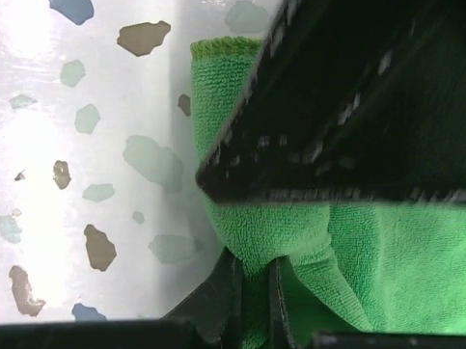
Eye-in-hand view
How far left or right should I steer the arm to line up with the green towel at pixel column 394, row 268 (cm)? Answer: 6.7 right
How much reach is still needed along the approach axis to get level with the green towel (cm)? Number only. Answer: 1.5
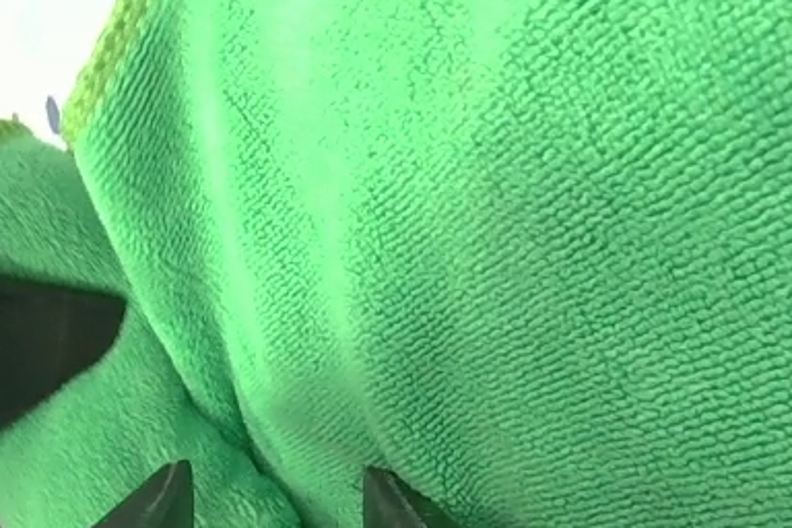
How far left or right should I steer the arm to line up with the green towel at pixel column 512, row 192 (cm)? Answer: 2.8 right
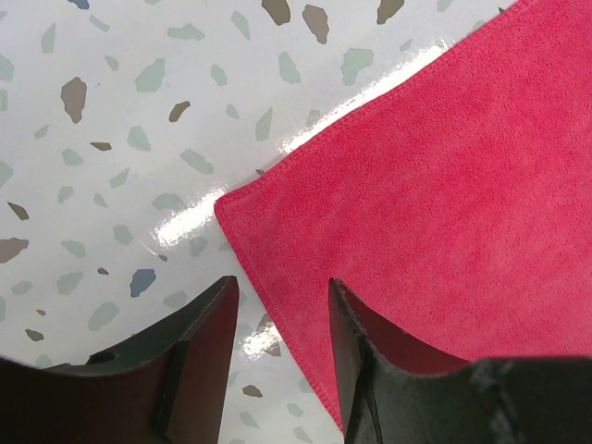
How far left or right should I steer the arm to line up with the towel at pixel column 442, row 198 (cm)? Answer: 8.9 right
